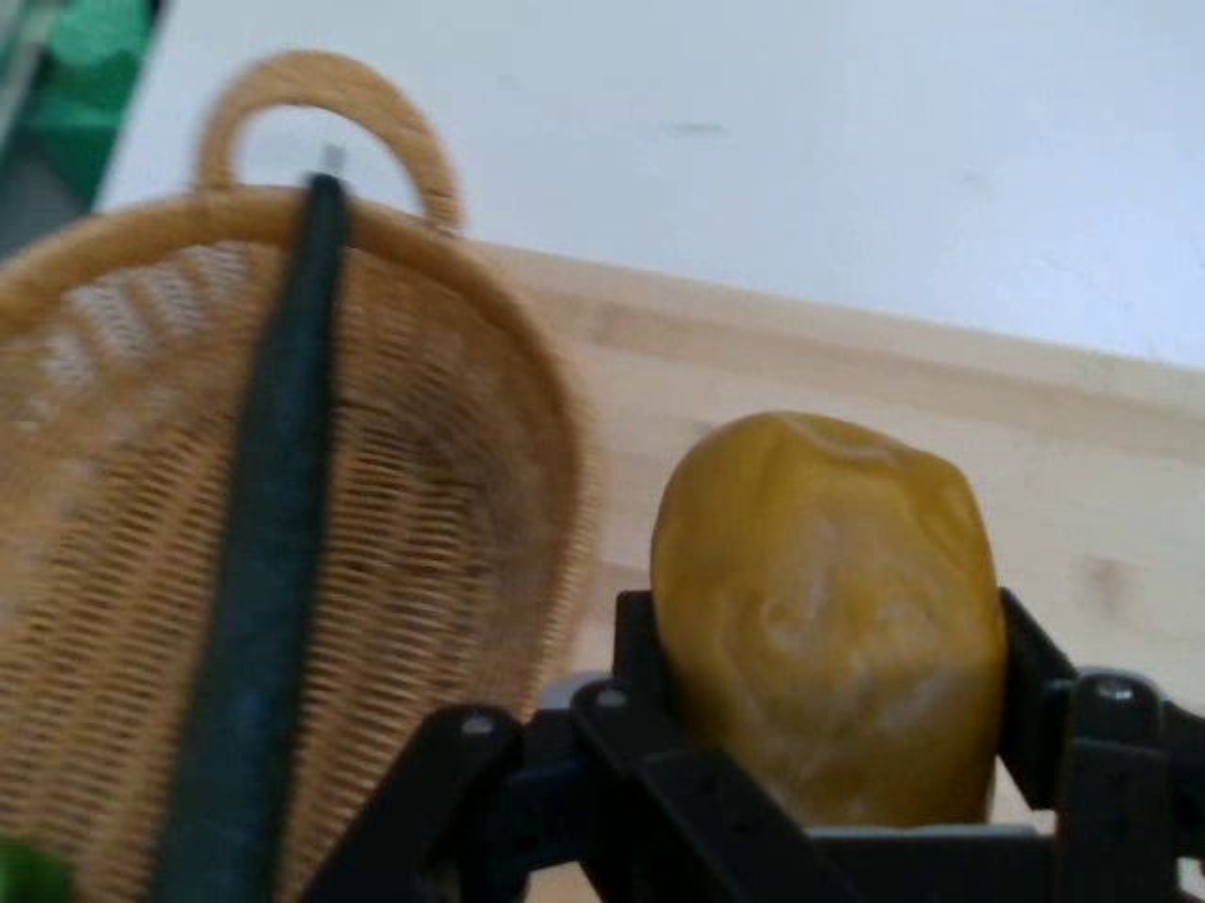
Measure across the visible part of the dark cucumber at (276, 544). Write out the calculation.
Real size: about 3.2 cm
Edges: (221, 536), (320, 551)
Apparent size = sqrt((320 - 221)^2 + (551 - 536)^2) = 100 px
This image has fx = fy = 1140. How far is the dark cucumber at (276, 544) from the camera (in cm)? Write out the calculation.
Distance = focal length * real size / apparent size = 1140 * 3.2 / 100 = 36.5 cm
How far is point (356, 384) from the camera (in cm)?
46.7
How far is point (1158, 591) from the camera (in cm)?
40.9
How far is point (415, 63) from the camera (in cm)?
59.0
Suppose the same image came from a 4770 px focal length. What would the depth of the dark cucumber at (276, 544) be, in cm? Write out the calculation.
Distance = focal length * real size / apparent size = 4770 * 3.2 / 100 = 152.6 cm
